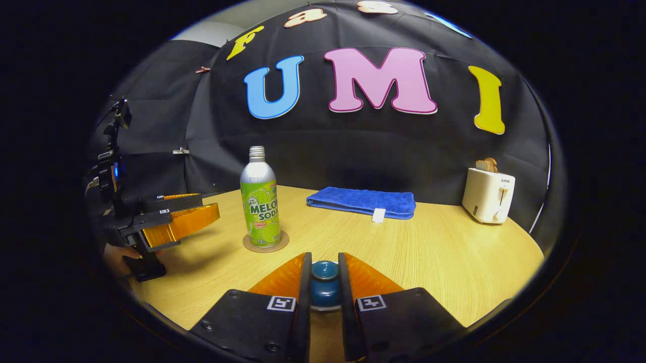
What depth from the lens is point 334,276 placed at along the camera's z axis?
0.106 metres

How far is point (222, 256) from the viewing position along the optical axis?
23.9 centimetres

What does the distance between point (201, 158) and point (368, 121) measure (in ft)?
3.268

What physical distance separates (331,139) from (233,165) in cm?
67.0

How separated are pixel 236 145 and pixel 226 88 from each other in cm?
43.8

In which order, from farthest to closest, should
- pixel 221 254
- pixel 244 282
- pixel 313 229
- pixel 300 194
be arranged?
pixel 300 194 → pixel 313 229 → pixel 221 254 → pixel 244 282

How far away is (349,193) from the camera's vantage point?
24.53 inches

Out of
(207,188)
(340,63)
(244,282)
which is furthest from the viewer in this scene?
(207,188)

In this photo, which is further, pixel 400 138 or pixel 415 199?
pixel 415 199

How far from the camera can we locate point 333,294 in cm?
9.3

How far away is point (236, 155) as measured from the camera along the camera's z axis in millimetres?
869

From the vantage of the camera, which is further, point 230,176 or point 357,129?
point 230,176

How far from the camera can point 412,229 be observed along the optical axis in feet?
1.188

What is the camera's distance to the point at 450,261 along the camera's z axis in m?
0.203

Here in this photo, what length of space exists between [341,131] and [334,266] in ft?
1.818

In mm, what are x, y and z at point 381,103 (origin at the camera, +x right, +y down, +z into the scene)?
(197, -324, 465)

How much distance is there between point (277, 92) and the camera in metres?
0.589

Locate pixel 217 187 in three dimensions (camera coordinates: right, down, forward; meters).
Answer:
(-0.701, 0.011, 0.906)

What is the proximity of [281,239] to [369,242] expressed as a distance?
0.191m

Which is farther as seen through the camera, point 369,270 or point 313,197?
point 313,197

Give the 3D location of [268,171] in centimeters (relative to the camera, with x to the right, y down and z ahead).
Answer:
(-9.7, -3.0, 26.9)

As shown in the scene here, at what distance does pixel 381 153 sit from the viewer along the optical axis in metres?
0.553

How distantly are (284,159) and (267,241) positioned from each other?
53.1 centimetres
